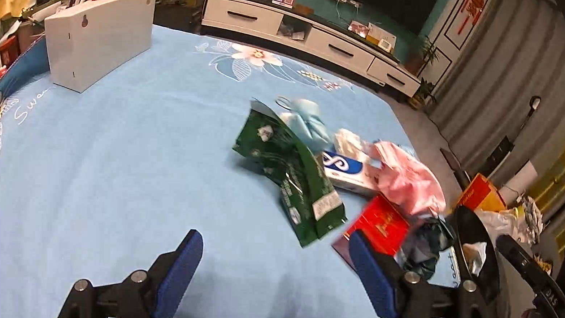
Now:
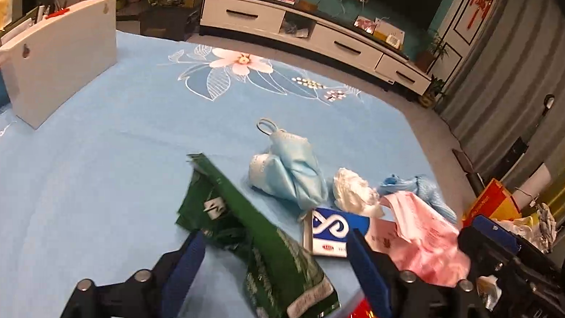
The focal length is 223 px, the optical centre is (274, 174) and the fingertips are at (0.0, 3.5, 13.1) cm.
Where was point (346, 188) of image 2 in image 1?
[344, 140]
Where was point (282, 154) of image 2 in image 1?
[301, 112]
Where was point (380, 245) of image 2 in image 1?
[371, 180]
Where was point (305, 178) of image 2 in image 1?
[318, 126]
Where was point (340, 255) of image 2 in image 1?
[344, 180]
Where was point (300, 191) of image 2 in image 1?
[315, 135]
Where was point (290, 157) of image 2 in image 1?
[308, 113]
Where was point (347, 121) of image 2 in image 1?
[342, 105]
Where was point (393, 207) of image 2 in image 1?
[378, 148]
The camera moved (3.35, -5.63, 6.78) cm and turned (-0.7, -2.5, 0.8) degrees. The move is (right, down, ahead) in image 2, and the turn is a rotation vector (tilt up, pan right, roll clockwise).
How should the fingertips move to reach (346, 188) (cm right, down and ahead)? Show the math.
Match in image 1: (344, 140)
Lens distortion: small
Corrected for the turn = (344, 140) rotated by (0.7, 2.5, -0.8) degrees = (354, 136)
Parallax in y = 136 − 188 = -52 px
Pixels from centre = 136 − 174 = -38 px
Depth = (focal length × move down − pixels from centre × move ahead) ÷ parallax = (223 × (-5.63) − (-38) × 6.78) ÷ (-52) = (-1255.49 − (-257.64)) ÷ (-52) = -997.85 ÷ (-52) = 19.2 cm
Right of the camera ≈ 6.4 cm
Down from the camera ≈ 1.3 cm
From the fingertips = (right, down, depth) − fingertips = (6.4, 1.3, 19.2) − (0.0, 3.5, 13.1) = (6.4, -2.2, 6.1) cm
Between the fingers? no
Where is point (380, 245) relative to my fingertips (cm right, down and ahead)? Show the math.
Match in image 1: (371, 180)
Lens distortion: too large to triangulate
Estimated depth ≈ 16.5 cm
Right of the camera ≈ 8.9 cm
Down from the camera ≈ 6.0 cm
From the fingertips = (right, down, depth) − fingertips = (8.9, 6.0, 16.5) − (0.0, 3.5, 13.1) = (8.9, 2.5, 3.4) cm
Between the fingers? no
